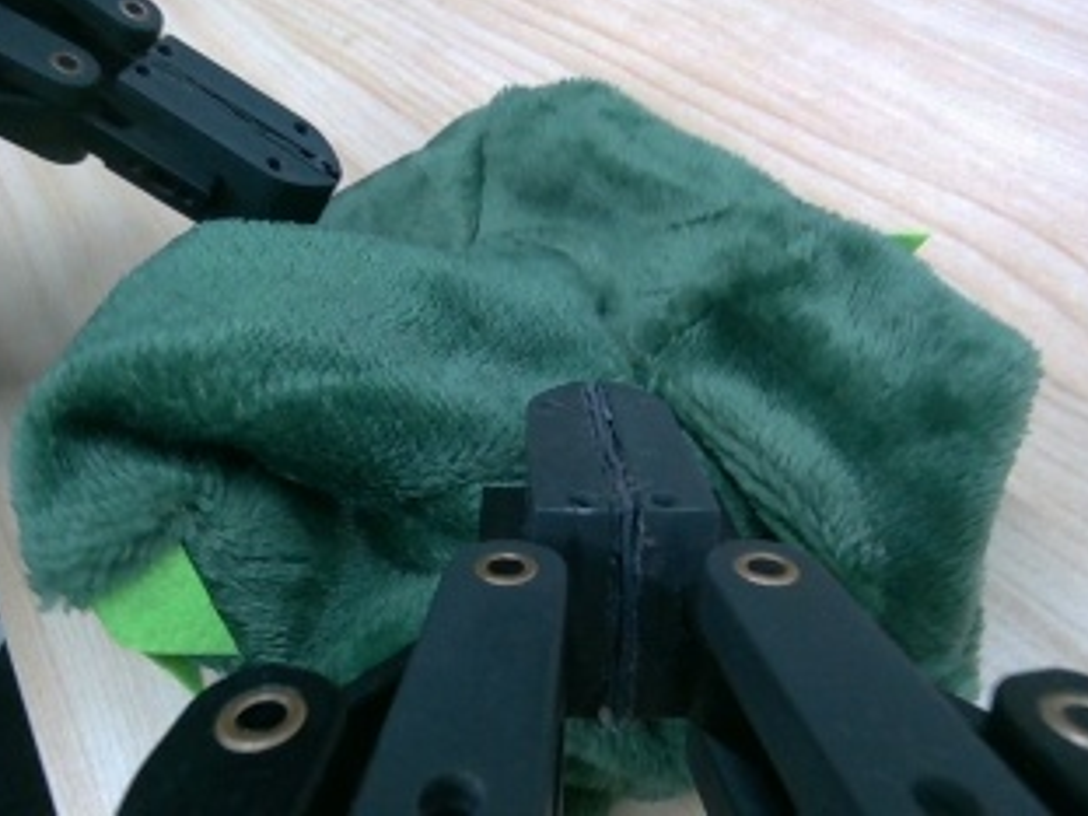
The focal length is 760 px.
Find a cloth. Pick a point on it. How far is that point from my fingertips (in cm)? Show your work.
Where the fingertips would meet: pixel (587, 439), depth: about 11.2 cm
Cloth: pixel (274, 422), depth: about 9.1 cm
Forward = object depth - fingertip depth = 9.1 - 11.2 = -2.1 cm
Right of the fingertips: about -3.9 cm
Down from the fingertips: about -0.3 cm
Straight-line distance = sqrt(forward^2 + right^2 + down^2) = sqrt((-2.1)^2 + (-3.9)^2 + (-0.3)^2) = 4.4 cm
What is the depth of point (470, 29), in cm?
30.3
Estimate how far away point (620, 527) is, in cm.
7.6
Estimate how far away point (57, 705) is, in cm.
17.9
